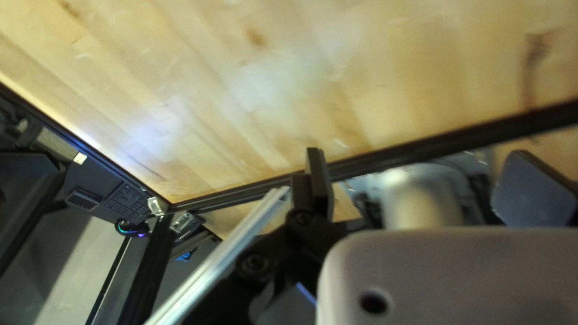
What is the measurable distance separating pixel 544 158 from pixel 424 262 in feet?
1.361

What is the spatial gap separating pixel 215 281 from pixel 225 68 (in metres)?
0.286

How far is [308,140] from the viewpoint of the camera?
0.398 metres

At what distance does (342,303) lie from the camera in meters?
0.072

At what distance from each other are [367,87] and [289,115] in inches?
3.67

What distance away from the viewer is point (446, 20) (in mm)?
270

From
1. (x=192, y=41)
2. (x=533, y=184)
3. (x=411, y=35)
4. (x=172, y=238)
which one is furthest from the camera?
(x=172, y=238)

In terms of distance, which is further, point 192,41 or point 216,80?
point 216,80

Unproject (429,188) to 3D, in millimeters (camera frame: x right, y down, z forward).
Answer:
(188, 39, 404)

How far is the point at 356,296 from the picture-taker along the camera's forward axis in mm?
73

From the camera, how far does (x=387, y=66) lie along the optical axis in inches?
12.16

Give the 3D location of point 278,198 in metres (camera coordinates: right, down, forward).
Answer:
(-0.006, 0.057, 0.441)

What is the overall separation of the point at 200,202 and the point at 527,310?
489mm

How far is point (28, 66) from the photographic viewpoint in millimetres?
348

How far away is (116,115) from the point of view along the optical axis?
393 millimetres

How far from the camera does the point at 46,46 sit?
0.326m

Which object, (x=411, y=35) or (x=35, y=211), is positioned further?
(x=35, y=211)

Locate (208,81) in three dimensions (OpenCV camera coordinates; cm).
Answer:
(-8.0, -8.2, 34.1)

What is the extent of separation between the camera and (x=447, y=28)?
0.902 ft

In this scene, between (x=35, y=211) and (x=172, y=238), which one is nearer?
(x=172, y=238)

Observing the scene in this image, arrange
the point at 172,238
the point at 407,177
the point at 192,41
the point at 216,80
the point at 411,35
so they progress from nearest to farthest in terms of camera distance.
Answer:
the point at 411,35, the point at 192,41, the point at 216,80, the point at 407,177, the point at 172,238

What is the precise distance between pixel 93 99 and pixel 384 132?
1.142 ft

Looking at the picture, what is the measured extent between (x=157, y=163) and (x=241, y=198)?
0.133 m
